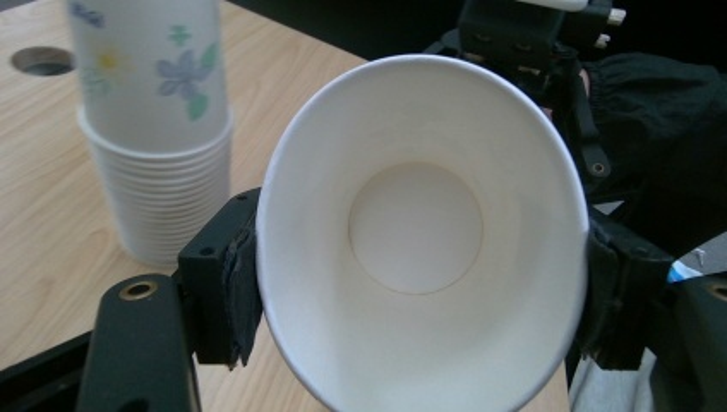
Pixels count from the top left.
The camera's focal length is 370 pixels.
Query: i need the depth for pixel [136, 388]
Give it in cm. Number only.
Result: 5
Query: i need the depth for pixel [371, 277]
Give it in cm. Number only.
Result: 12
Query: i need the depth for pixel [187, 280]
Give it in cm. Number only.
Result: 7
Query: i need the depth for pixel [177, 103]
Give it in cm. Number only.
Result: 17
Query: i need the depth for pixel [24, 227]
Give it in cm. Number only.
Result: 24
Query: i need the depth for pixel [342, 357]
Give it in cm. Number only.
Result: 9
